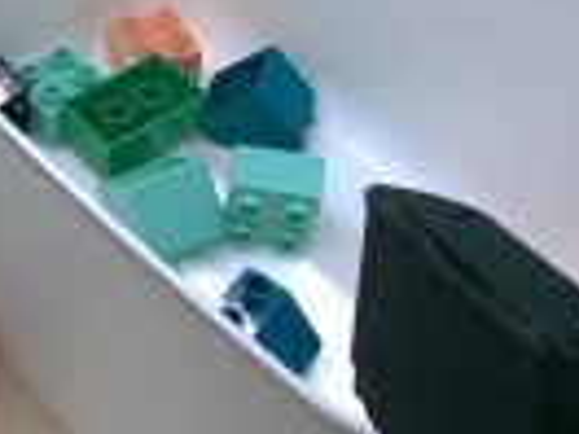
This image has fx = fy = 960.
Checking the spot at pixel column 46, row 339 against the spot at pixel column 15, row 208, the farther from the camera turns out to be the spot at pixel column 46, row 339.
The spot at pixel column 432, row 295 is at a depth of 4 inches.
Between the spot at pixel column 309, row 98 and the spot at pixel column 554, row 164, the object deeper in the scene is the spot at pixel column 309, row 98.
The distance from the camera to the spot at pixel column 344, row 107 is 15 inches.
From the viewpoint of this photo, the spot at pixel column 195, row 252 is 14 inches away.
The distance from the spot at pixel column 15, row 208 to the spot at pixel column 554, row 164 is 8 inches.
